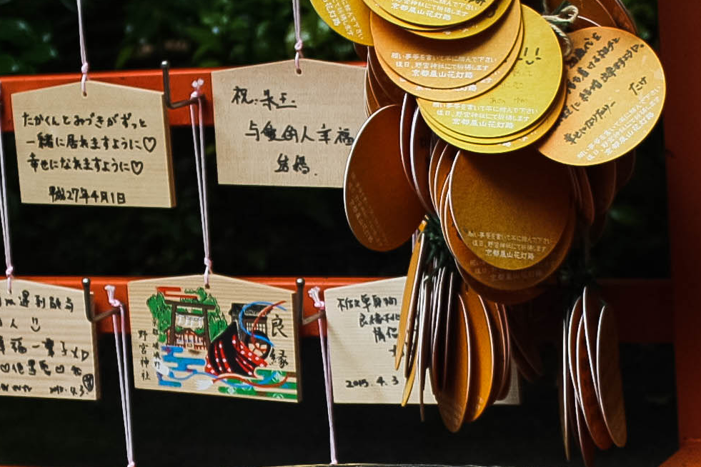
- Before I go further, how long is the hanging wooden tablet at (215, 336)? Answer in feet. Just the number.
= 0.3
